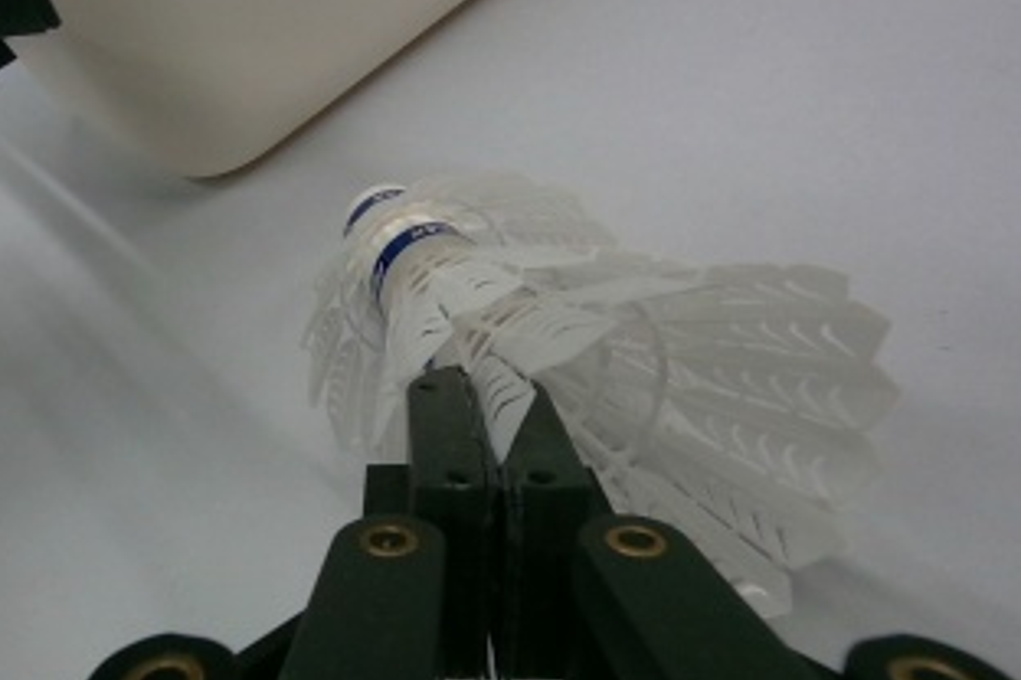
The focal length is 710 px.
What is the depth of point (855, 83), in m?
0.184
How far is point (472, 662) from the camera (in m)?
0.078
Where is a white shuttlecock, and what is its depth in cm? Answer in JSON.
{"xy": [705, 367], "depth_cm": 11.6}
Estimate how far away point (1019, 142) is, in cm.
15.6
